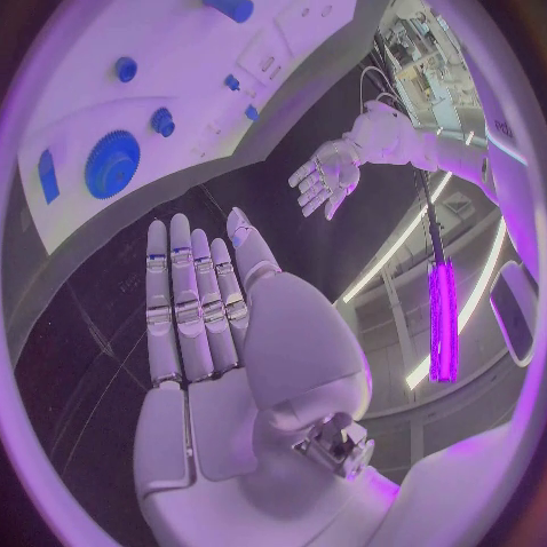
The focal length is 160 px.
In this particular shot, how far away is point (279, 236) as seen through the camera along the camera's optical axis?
107.1 centimetres

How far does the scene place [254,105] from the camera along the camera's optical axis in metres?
0.245

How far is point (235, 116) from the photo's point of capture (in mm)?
228

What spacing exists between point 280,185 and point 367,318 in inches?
119.11

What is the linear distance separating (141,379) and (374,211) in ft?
5.648

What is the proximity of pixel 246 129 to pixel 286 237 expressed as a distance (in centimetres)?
79.2

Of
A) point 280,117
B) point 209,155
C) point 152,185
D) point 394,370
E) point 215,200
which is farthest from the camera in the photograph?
point 394,370

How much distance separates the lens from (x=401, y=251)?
107.88 inches

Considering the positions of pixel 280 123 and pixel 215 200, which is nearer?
pixel 280 123

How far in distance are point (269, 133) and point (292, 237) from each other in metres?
0.680

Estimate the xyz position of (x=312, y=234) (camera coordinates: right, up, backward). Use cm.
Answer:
(28.9, 23.1, -109.8)

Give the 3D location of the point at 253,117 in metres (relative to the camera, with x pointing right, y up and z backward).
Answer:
(-0.038, 0.250, -0.247)

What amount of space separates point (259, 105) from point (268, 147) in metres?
0.351

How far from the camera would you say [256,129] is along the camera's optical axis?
1.168ft

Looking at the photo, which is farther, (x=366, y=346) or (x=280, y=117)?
(x=366, y=346)

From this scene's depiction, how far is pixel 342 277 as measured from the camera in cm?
130.0

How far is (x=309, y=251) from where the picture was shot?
114.9 centimetres

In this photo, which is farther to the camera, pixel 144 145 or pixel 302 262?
pixel 302 262

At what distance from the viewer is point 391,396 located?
68.88 inches

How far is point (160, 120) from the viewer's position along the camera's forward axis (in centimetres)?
10.0

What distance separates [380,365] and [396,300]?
98.4cm

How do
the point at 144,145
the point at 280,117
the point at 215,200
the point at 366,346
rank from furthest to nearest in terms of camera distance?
the point at 366,346 > the point at 215,200 > the point at 280,117 > the point at 144,145

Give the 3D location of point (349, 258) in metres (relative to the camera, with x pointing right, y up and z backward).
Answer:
(0.651, 0.105, -1.232)
